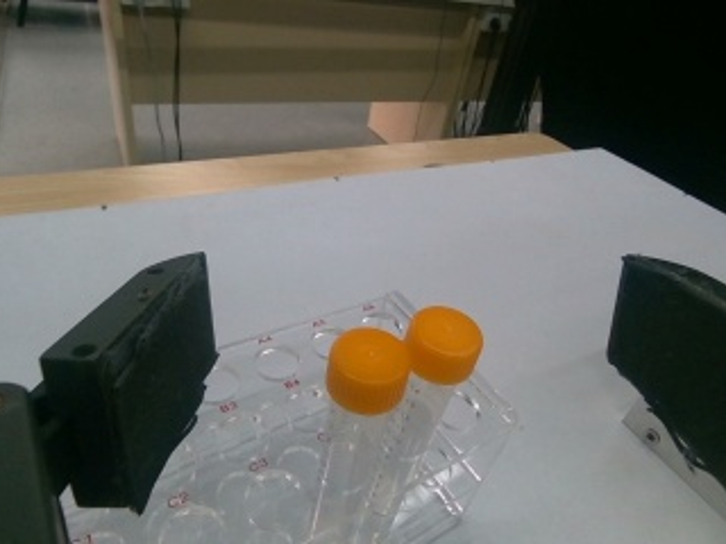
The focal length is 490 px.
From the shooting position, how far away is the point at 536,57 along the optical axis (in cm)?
145.8

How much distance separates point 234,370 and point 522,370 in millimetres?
191

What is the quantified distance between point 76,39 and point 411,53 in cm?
242.9

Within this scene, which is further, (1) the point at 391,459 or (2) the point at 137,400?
(1) the point at 391,459

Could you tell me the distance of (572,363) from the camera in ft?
1.027

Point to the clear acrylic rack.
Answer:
(300, 363)

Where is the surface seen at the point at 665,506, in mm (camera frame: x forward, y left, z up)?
(241, -149, -116)

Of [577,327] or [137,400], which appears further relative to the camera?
[577,327]

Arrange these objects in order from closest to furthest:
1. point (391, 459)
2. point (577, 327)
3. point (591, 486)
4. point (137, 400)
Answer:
point (137, 400) → point (391, 459) → point (591, 486) → point (577, 327)

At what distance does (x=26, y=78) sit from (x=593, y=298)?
9.424 feet

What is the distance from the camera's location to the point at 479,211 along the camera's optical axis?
459 millimetres

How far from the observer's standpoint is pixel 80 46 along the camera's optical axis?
2894mm

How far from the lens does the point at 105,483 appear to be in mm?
69

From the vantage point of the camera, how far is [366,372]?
0.119m

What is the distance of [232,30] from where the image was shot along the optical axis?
140.3 cm

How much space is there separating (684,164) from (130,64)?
1438 mm

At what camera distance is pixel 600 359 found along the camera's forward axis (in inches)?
12.64

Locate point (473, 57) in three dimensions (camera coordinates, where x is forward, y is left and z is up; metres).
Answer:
(1.770, -0.396, 0.772)
